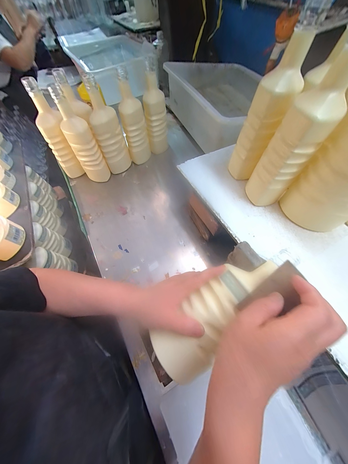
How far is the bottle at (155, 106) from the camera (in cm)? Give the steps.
Endpoints: (149, 59), (159, 154)
True size ≈ 33.0 cm
Apparent size = √((159 − 149)² + (154 − 59)²) = 96 px
Focal length ≈ 160 px
Depth = focal length × true size ÷ apparent size = 160 × 33.0 ÷ 96 = 55.0 cm
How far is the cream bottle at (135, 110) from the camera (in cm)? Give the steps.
Endpoints: (119, 67), (144, 163)
True size ≈ 32.7 cm
Apparent size = √((144 − 119)² + (163 − 67)²) = 99 px
Depth = focal length × true size ÷ apparent size = 160 × 32.7 ÷ 99 = 52.8 cm
